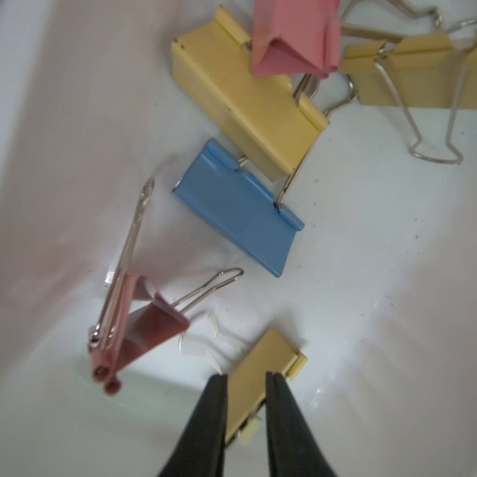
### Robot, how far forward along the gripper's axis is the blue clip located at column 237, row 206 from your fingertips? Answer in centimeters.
3.3 cm along the approach axis.

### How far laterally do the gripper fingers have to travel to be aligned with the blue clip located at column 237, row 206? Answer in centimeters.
It comes to 0.5 cm left.

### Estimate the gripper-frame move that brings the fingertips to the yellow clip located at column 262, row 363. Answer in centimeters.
You'd move 0.6 cm right, 2.4 cm down and 2.9 cm forward.

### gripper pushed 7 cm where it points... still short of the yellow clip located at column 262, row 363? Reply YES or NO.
NO

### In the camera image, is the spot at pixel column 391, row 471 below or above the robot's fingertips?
The spot at pixel column 391, row 471 appears below the robot's fingertips in the camera image.

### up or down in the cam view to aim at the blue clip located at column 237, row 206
Up from the camera's view.

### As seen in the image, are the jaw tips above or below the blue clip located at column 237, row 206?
The jaw tips appear below the blue clip located at column 237, row 206 in the image.

